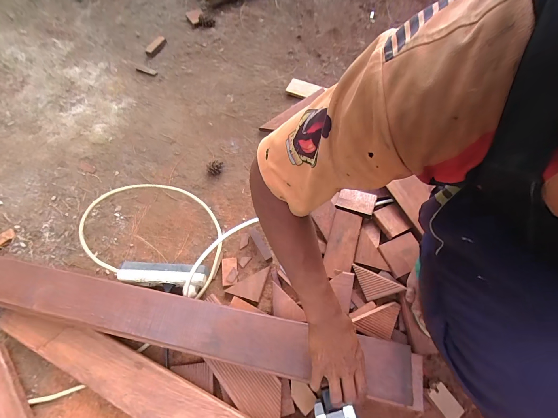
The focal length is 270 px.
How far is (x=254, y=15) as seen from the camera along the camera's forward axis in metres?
1.024

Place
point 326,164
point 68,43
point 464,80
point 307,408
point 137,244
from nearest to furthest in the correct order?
point 464,80 < point 326,164 < point 307,408 < point 137,244 < point 68,43

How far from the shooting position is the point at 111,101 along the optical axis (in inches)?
36.14

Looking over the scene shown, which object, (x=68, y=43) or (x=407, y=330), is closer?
(x=407, y=330)

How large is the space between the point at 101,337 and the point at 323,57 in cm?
99.4

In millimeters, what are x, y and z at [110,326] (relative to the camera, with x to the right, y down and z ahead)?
(-334, 233, 546)

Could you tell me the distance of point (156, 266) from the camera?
598mm

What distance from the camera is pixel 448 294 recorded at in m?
0.278

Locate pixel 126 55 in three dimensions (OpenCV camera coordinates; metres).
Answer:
(-0.558, -0.560, 1.004)

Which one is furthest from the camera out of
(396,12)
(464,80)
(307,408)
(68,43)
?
(68,43)

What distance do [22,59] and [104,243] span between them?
35.55 inches

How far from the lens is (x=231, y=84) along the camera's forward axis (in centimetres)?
90.9

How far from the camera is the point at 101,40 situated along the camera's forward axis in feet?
3.498

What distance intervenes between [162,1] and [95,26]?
293 mm

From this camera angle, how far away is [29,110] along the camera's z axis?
3.044 feet

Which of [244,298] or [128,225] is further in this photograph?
[128,225]

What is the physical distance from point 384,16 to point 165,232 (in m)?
1.040

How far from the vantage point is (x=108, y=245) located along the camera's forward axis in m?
0.706

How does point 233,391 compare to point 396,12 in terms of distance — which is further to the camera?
point 396,12

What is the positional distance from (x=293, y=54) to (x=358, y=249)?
2.304ft

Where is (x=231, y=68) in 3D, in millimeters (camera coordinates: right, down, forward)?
(-164, -485, 943)

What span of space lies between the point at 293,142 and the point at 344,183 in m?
0.072

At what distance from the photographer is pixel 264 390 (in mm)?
500
